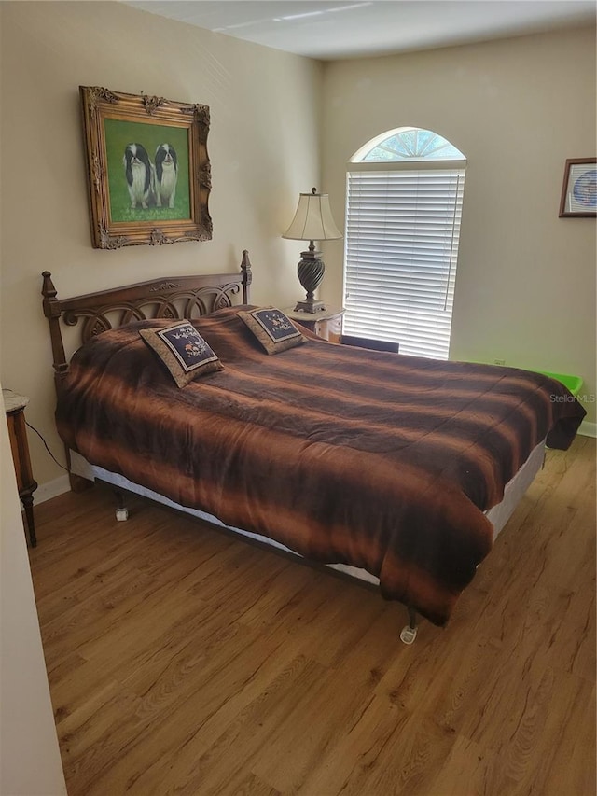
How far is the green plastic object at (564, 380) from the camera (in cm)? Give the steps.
Edges: (540, 371), (577, 395)
Actual span: about 29.7 cm
Span in the image = sqrt((577 - 540)^2 + (395 - 371)^2) = 44 px
Focal length: about 590 px
Depth = focal length * actual span / span in the image = 590 * 29.7 / 44 = 398.2 cm
